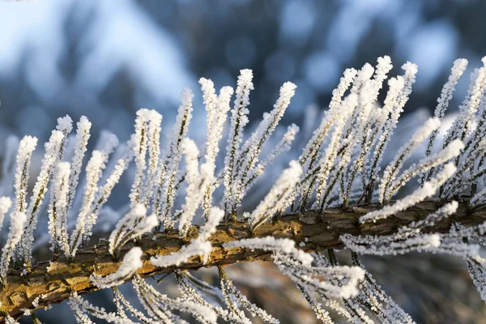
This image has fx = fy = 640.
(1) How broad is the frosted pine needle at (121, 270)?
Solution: 0.4 cm
